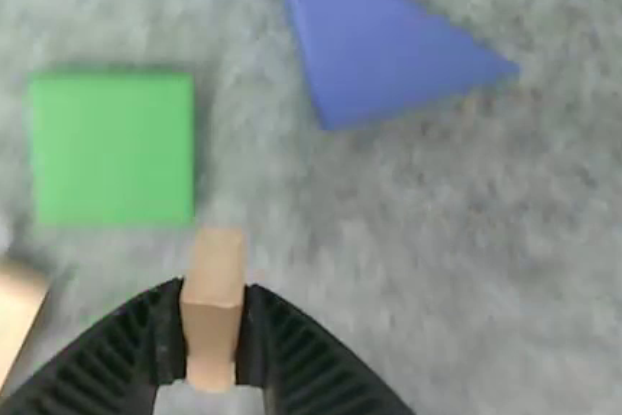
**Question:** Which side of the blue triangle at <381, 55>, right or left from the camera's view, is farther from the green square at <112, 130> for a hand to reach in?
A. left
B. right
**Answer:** B

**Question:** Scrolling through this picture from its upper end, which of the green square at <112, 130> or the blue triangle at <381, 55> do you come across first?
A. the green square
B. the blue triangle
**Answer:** B

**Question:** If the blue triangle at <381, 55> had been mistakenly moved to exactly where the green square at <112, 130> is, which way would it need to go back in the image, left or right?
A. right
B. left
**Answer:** A

